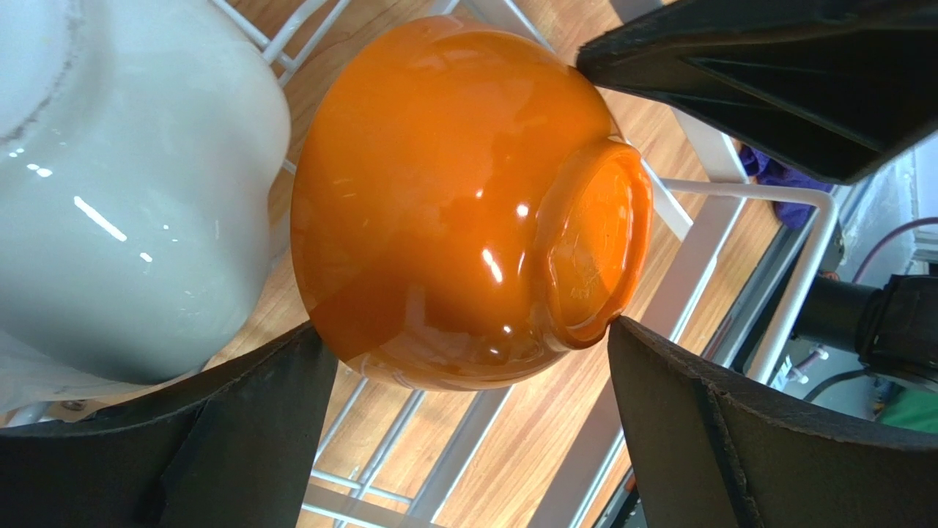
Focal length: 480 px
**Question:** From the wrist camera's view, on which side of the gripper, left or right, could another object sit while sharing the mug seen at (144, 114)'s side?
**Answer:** left

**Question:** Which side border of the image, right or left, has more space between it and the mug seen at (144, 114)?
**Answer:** right

